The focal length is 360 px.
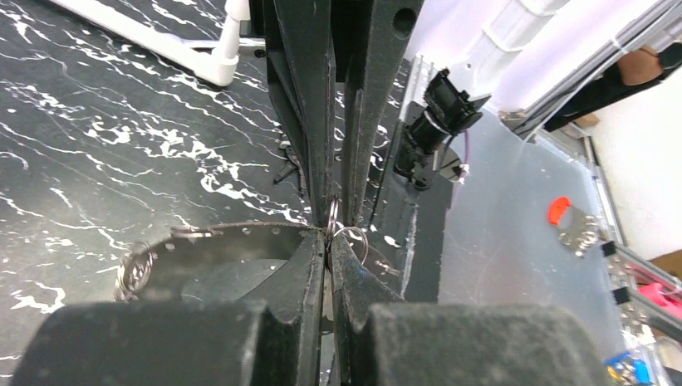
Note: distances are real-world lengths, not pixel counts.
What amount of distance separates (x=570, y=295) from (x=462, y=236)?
23.6cm

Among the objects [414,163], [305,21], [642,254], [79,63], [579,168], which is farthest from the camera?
[642,254]

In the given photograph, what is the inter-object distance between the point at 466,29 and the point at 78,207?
0.767 m

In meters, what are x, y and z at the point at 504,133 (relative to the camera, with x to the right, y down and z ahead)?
(0.372, -0.136, 0.825)

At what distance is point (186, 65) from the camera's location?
488 mm

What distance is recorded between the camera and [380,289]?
0.087 m

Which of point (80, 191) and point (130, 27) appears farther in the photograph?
point (130, 27)

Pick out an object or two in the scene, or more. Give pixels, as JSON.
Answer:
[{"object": "small ring", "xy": [333, 213]}]

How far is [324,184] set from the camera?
143mm

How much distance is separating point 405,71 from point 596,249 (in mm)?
540

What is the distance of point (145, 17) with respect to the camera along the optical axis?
0.515 m

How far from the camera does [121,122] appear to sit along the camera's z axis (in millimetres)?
409

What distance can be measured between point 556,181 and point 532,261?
0.291 meters

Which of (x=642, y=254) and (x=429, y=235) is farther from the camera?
(x=642, y=254)

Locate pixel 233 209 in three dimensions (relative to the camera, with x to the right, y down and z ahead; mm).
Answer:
(-125, 19, 416)

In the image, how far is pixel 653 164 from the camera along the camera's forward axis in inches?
97.38

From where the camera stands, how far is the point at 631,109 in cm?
283.1

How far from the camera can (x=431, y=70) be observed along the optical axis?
825mm
